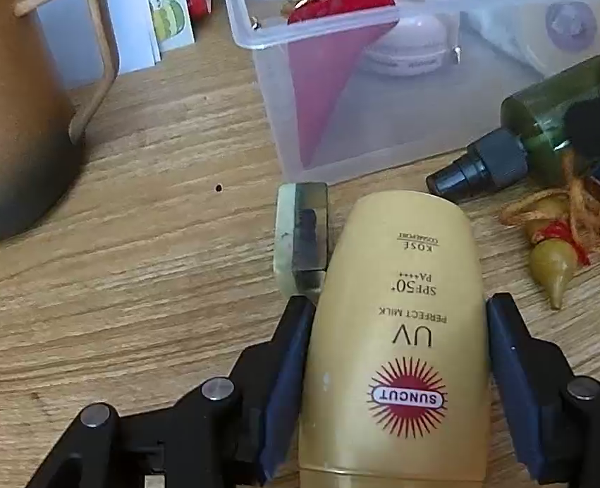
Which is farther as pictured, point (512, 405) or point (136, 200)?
point (136, 200)

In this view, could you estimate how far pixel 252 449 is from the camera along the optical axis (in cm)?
7.4

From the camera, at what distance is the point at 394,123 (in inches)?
6.09

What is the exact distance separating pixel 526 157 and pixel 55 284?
191mm

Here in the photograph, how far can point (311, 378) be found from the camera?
3.98 inches

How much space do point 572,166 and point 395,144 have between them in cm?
6.9

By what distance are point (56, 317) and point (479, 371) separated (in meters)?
0.150

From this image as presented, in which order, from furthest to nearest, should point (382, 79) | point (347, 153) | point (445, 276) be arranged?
point (347, 153), point (382, 79), point (445, 276)

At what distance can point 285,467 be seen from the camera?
114mm

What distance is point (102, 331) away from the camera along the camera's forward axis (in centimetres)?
14.6

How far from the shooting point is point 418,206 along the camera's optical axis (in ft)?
0.389

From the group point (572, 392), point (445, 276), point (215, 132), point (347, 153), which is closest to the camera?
point (572, 392)

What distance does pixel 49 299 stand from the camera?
156mm

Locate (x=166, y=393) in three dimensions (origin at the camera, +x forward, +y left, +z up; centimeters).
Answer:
(13.2, 4.5, -4.9)

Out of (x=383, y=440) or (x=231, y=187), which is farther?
(x=231, y=187)

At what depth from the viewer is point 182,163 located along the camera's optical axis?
0.189m

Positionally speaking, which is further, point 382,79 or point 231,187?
point 231,187

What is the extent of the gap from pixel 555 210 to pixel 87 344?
176 millimetres

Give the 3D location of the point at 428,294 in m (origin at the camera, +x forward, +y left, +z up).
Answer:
(0.103, -0.031, -0.013)

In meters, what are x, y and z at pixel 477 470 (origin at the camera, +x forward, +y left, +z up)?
(0.084, -0.037, -0.053)

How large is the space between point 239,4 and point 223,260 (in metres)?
0.088

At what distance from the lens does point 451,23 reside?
0.119 meters

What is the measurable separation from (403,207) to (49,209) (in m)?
0.160
